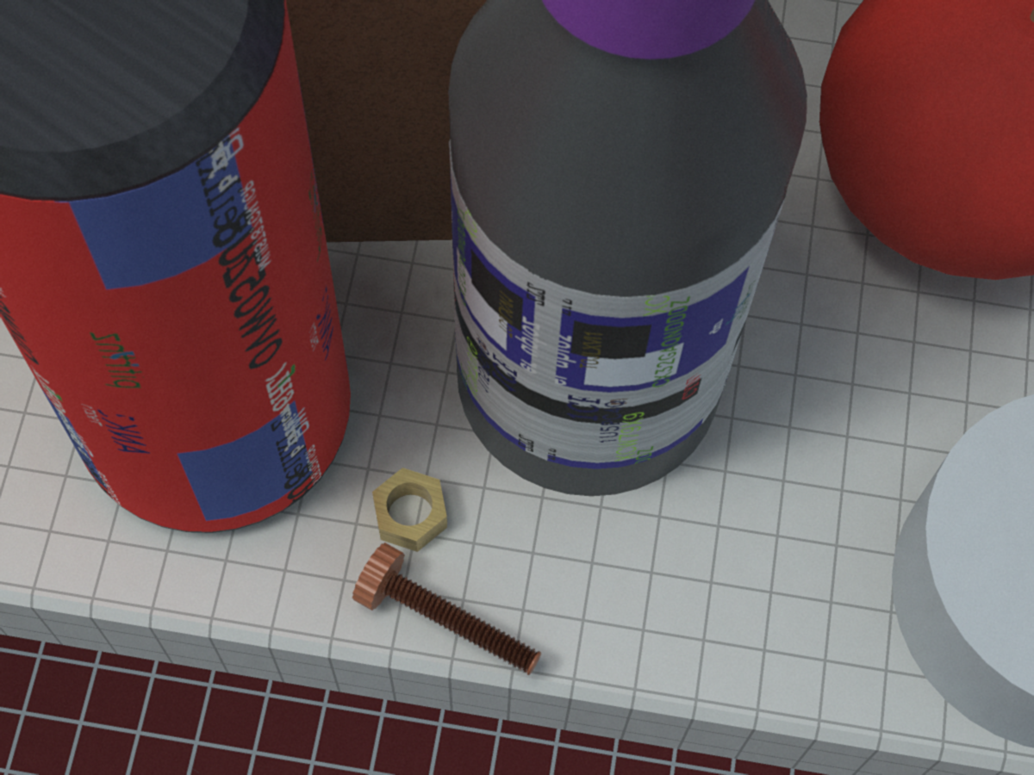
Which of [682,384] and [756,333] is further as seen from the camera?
[756,333]

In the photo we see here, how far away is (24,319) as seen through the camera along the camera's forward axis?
10.04 inches

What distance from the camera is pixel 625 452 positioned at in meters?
0.32

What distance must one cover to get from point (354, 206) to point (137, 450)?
0.08m

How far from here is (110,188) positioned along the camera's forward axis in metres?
0.21

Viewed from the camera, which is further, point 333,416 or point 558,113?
point 333,416

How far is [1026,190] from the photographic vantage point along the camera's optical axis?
31.3 cm

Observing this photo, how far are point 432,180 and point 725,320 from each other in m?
0.08

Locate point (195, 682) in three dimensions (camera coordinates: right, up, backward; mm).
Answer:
(-231, -212, -1272)

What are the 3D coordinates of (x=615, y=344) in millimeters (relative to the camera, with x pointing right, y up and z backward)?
(15, 7, -275)

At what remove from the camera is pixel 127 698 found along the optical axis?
4.154ft

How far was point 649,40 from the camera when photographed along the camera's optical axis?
219 millimetres

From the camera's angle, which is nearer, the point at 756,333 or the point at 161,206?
the point at 161,206

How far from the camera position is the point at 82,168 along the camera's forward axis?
0.700 feet

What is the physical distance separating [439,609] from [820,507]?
0.08 m

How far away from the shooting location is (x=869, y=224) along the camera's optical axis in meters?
0.34

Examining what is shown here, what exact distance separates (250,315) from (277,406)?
0.04 m

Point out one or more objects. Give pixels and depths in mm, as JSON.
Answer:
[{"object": "bolt", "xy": [431, 605], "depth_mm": 322}]
